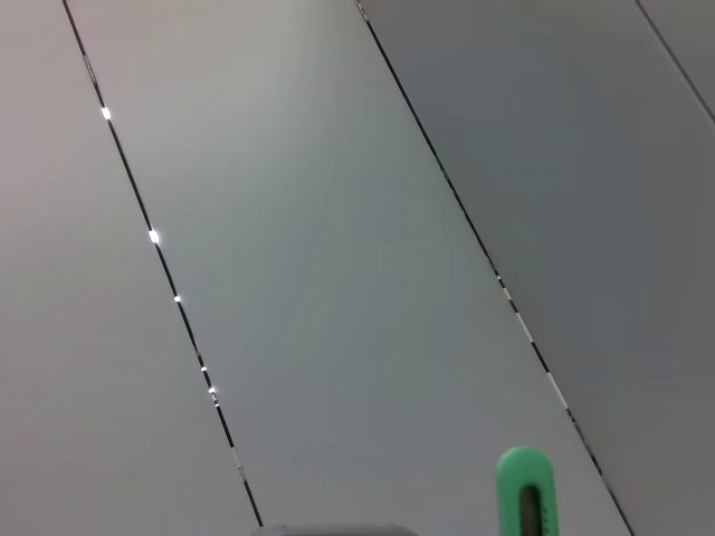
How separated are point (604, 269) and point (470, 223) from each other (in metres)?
0.250

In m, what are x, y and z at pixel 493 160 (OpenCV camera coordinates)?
(0.160, -0.137, 0.849)

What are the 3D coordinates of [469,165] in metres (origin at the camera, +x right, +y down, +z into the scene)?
(0.139, -0.138, 0.900)

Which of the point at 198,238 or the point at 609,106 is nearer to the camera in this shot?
the point at 609,106

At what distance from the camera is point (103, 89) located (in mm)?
905

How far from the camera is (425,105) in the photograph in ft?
3.129

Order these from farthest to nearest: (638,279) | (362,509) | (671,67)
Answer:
(362,509), (638,279), (671,67)

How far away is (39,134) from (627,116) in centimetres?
69.4

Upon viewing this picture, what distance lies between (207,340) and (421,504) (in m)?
0.320

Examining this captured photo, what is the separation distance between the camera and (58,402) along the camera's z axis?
75.7 cm

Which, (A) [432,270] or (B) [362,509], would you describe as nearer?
(B) [362,509]

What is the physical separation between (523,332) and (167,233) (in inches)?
18.85

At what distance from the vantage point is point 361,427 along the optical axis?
815 millimetres

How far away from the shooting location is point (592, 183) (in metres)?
0.704

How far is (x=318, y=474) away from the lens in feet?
2.583

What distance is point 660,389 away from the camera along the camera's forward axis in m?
0.709

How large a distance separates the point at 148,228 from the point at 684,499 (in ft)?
2.269

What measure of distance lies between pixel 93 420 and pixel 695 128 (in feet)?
2.203

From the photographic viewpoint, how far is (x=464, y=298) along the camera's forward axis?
90.1cm

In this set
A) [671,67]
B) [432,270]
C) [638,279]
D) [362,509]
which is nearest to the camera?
[671,67]

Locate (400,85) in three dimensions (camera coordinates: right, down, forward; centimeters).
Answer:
(5.2, -27.2, 100.0)

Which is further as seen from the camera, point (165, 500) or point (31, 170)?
point (31, 170)

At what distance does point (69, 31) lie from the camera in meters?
0.923
